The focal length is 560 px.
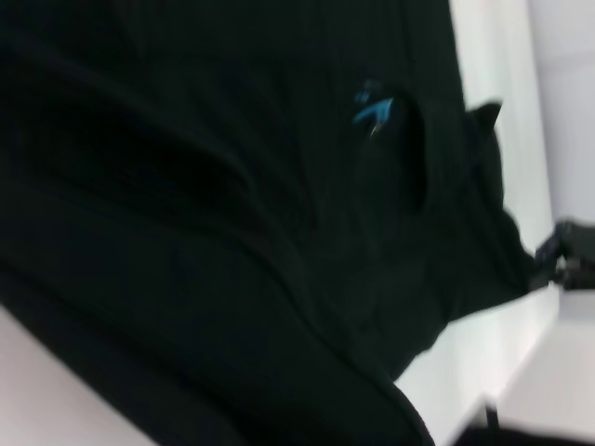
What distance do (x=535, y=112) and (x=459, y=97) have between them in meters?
0.34

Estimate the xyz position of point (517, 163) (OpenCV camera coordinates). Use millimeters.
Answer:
(265, -74, 670)

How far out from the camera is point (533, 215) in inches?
28.24

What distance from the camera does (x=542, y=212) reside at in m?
0.77

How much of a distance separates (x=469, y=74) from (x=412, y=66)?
0.472 feet

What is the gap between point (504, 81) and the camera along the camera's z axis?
650 mm

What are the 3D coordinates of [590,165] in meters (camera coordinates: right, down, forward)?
(0.420, -0.084, 0.803)

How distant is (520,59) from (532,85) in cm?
6.5

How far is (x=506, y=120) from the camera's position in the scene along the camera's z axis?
63.8cm

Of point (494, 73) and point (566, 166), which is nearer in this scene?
point (494, 73)

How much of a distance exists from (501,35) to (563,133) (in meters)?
0.23

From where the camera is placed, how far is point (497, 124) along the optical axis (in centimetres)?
61.2

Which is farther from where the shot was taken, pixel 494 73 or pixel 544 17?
pixel 544 17

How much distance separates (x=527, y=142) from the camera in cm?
72.3

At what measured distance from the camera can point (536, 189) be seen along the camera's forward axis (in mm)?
752

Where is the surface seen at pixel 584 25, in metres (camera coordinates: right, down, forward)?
(0.395, -0.271, 0.771)

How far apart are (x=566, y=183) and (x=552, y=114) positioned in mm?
101

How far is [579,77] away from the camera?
0.79m

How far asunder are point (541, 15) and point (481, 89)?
12.68 inches

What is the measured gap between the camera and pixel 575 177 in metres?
0.82
